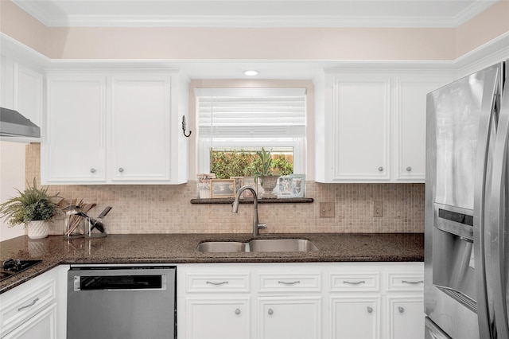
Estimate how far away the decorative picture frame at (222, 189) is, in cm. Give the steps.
Endpoints: (210, 188), (235, 188)
Physical span ≈ 19.5 cm
Apparent span = 235 - 210 = 25 px
Focal length ≈ 340 px
Depth = focal length × physical span / apparent span = 340 × 19.5 / 25 = 265.2 cm
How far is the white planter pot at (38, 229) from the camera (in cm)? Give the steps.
Endpoints: (27, 229), (49, 229)
Physical span ≈ 15.8 cm
Apparent span = 49 - 27 = 22 px
Depth = focal length × physical span / apparent span = 340 × 15.8 / 22 = 244.2 cm
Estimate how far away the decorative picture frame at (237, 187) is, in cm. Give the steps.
Endpoints: (235, 176), (235, 195)
Physical span ≈ 14.9 cm
Apparent span = 195 - 176 = 19 px
Depth = focal length × physical span / apparent span = 340 × 14.9 / 19 = 266.6 cm
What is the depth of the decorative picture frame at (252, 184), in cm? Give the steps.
Endpoints: (250, 176), (250, 197)
Physical span ≈ 16.6 cm
Apparent span = 197 - 176 = 21 px
Depth = focal length × physical span / apparent span = 340 × 16.6 / 21 = 268.8 cm
